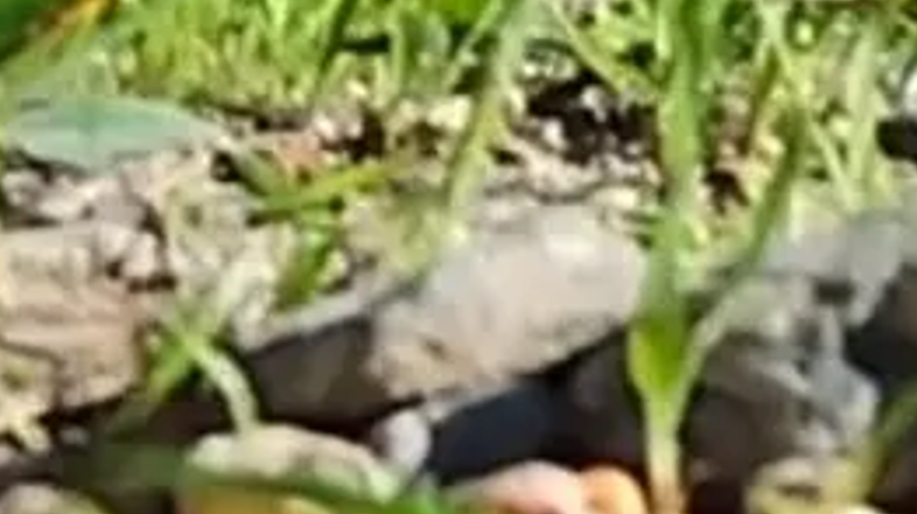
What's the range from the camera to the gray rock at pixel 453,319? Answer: Looks like 101.0 centimetres.
